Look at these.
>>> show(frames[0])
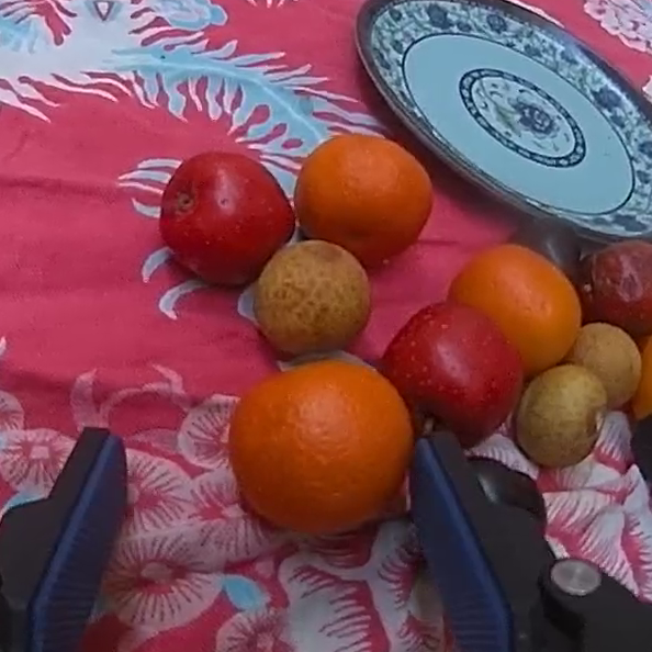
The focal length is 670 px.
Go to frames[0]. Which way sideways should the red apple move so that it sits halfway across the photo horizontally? Left
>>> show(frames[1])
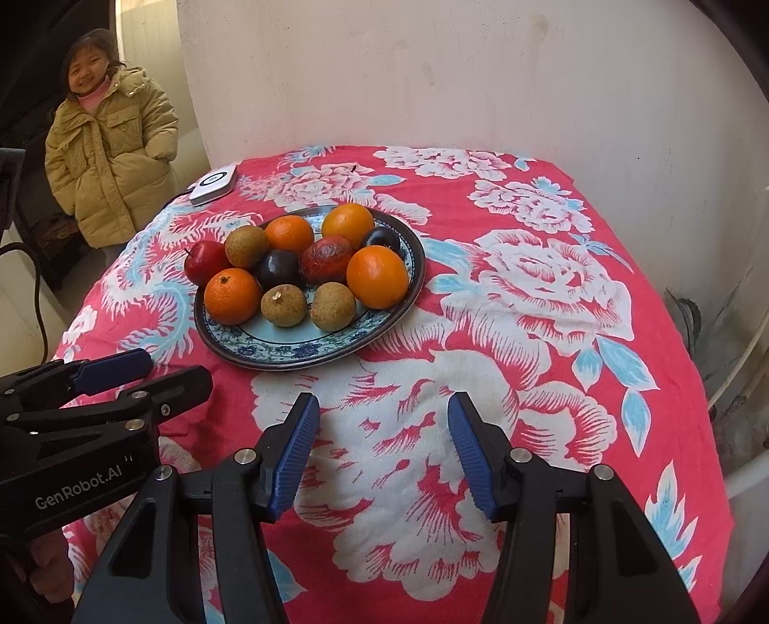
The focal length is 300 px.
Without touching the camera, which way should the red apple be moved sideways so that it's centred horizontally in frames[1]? Right
